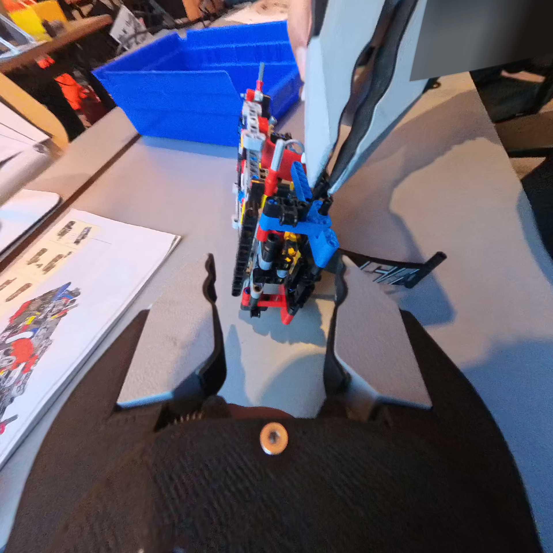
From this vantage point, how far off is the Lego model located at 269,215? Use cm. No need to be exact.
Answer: 11 cm
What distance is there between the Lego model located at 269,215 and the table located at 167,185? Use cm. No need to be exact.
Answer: 30 cm
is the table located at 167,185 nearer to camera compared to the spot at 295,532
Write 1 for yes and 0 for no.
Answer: 0
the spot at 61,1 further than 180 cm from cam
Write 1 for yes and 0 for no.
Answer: 1
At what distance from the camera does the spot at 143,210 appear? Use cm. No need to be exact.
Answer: 32 cm
